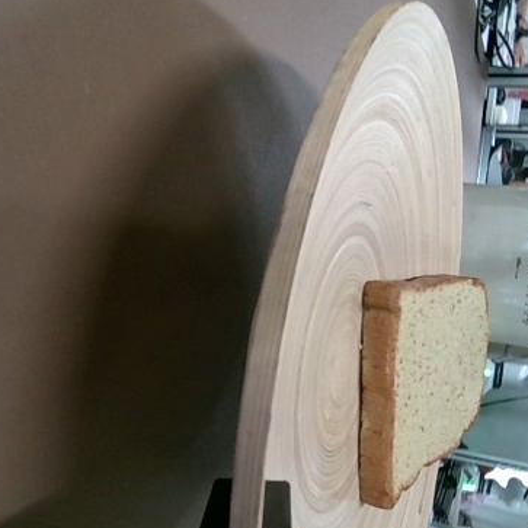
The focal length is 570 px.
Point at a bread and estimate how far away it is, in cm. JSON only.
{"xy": [425, 323], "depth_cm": 28.6}
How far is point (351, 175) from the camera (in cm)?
21.4
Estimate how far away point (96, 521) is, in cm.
16.6
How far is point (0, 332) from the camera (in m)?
0.126
